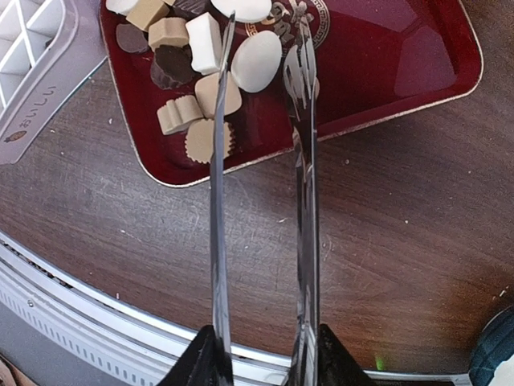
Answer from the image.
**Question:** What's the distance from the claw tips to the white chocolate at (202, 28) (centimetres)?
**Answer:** 16.1 centimeters.

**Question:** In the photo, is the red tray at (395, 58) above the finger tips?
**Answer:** Yes.

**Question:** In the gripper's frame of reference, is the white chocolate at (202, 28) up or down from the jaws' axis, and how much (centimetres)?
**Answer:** Up by 11.9 centimeters.

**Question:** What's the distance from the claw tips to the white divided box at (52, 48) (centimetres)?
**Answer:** 19.5 centimeters.

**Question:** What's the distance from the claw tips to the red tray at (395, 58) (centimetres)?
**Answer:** 17.5 centimeters.

